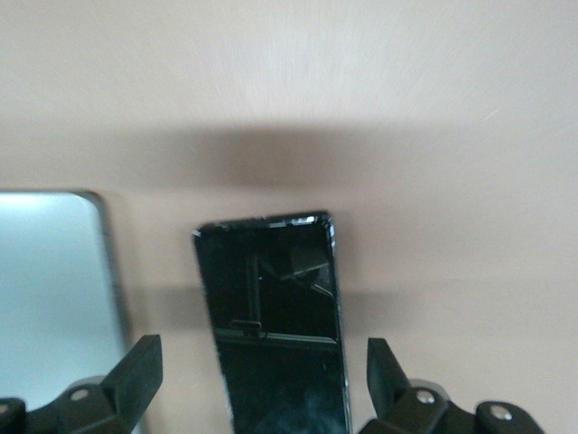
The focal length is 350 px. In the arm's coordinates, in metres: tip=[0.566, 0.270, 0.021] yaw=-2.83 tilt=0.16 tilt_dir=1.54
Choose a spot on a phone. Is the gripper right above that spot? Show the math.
Phone: at (275, 325)
Spot straight below the gripper: (271, 327)
Offset right in the picture ≈ 0.003 m
Offset up in the picture ≈ 0.001 m
Picture right, in the arm's axes = (cos(yaw), sin(yaw)) = (cos(-2.83), sin(-2.83)) = (-0.952, -0.307)
Picture up, in the arm's axes = (-sin(yaw), cos(yaw)) = (0.307, -0.952)
Move = offset right · picture right + offset up · picture up = 0.003 · (-0.952, -0.307) + 0.001 · (0.307, -0.952) = (-0.003, -0.002) m
New position = tip + move = (0.566, 0.270) + (-0.003, -0.002) = (0.563, 0.268) m
Distance to move = √((-0.003)² + (-0.002)²) = 0.004 m
Lined up (within 0.02 m)? 0.004 < 0.02, so yes
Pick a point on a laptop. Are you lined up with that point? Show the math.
Laptop: at (54, 271)
Spot straight below the gripper: (271, 327)
Offset right in the picture ≈ -0.115 m
Offset up in the picture ≈ 0.027 m
Picture right, in the arm's axes = (cos(yaw), sin(yaw)) = (cos(-2.83), sin(-2.83)) = (-0.952, -0.307)
Picture up, in the arm's axes = (-sin(yaw), cos(yaw)) = (0.307, -0.952)
Move = offset right · picture right + offset up · picture up = -0.115 · (-0.952, -0.307) + 0.027 · (0.307, -0.952) = (0.118, 0.010) m
New position = tip + move = (0.566, 0.270) + (0.118, 0.010) = (0.684, 0.280) m
Distance to move = √(0.118² + 0.010²) = 0.118 m
Lined up (within 0.02 m)? 0.118 ≥ 0.02, so no
